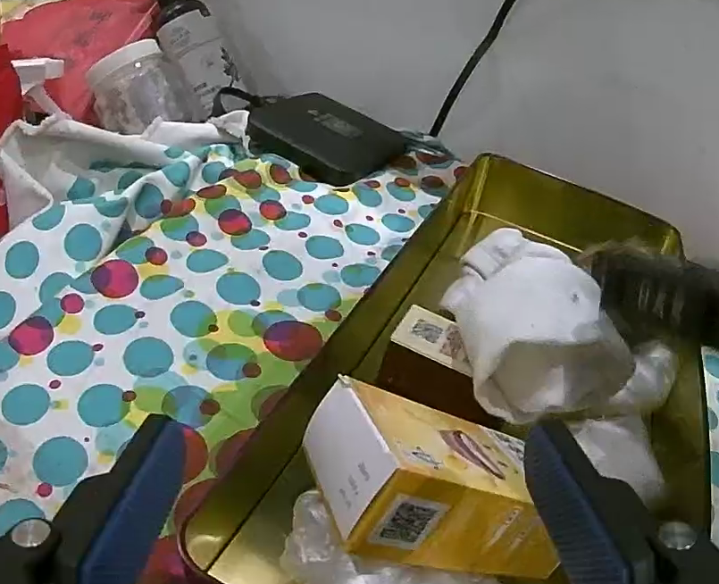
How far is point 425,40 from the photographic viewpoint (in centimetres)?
43.0

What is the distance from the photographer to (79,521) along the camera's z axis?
0.073 metres

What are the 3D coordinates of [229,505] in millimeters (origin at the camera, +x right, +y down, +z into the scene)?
(-40, 67, 158)

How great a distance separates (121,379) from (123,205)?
0.451 ft

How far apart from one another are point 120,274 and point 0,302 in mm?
81

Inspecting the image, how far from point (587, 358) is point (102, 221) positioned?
0.916 ft

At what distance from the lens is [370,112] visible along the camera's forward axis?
48.6 cm

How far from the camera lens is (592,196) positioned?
355 millimetres

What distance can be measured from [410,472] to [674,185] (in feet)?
1.300

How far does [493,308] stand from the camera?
207mm

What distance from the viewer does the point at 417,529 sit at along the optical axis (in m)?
0.133

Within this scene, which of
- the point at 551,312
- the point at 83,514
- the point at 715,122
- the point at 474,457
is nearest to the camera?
the point at 83,514

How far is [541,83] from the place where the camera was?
410 millimetres

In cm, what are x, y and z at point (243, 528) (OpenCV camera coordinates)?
(-4.2, 8.6, 18.2)

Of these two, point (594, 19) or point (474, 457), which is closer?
point (474, 457)

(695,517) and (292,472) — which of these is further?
(292,472)

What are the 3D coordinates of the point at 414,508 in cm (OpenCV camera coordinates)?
(1.4, 5.5, 13.0)

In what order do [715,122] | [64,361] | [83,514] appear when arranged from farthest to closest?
[715,122], [64,361], [83,514]

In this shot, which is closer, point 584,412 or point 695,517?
point 695,517

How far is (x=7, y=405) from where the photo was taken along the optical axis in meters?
0.205

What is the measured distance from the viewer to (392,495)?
0.416 feet

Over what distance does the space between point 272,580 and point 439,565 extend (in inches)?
2.53

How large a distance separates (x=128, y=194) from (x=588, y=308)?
0.930 feet
